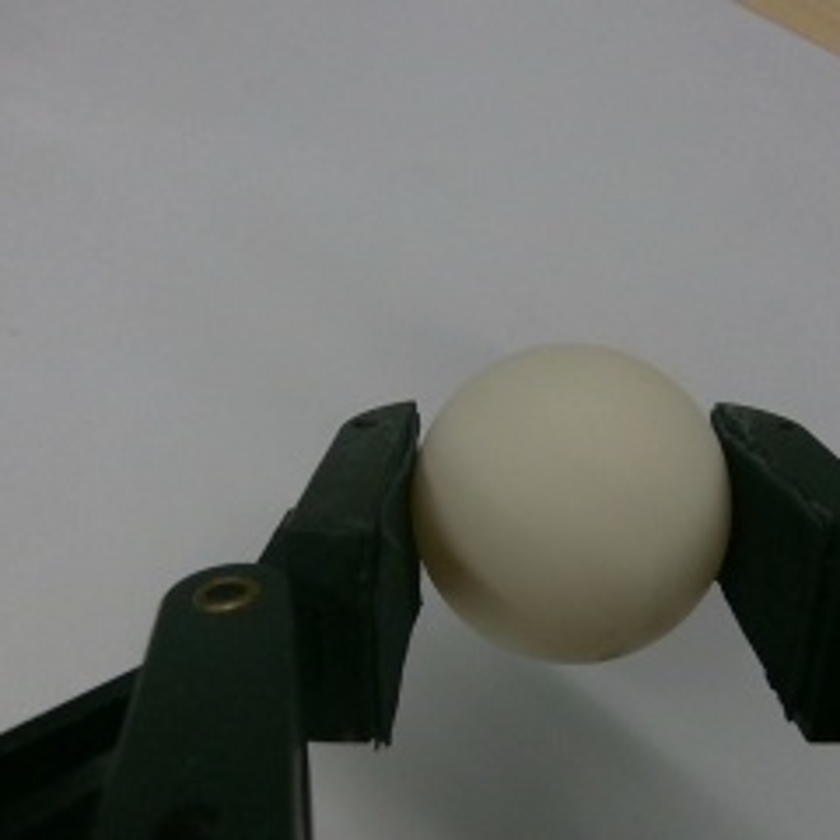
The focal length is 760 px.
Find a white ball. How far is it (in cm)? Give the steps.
Position in the image: (572, 481)
Endpoints: (414, 504), (729, 504)
Apparent span = 729 - 414 = 315 px
Real span ~ 3.6 cm
Depth = focal length * real span / apparent span = 760 * 3.6 / 315 = 8.7 cm
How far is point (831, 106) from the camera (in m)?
0.230
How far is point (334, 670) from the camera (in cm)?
7.3
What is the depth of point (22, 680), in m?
0.133
